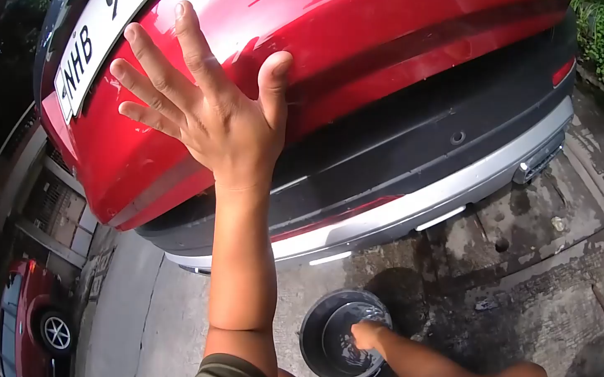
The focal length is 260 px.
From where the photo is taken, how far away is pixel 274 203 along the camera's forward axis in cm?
40.7

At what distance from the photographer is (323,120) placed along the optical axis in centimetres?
25.2

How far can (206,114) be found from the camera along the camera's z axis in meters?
0.19

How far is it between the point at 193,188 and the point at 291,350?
839 mm

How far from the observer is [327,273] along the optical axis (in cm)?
100.1

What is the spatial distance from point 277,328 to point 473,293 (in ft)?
2.54

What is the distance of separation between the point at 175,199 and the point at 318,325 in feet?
1.86

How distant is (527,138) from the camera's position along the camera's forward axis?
0.33 meters

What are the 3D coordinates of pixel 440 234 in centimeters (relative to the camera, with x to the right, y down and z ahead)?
(50.2, 16.8, 83.1)

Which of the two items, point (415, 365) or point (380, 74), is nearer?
point (380, 74)

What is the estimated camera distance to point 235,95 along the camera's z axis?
0.18m

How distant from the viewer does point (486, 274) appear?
0.64 metres

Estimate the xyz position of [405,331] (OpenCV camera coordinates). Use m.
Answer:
(0.314, 0.461, 0.675)

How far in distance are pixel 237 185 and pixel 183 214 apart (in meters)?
0.31

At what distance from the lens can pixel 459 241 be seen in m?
0.77

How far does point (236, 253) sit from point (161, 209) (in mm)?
198

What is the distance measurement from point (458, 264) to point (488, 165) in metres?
0.52

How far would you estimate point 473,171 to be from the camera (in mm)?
365

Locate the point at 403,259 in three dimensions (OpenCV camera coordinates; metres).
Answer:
(0.360, 0.260, 0.849)
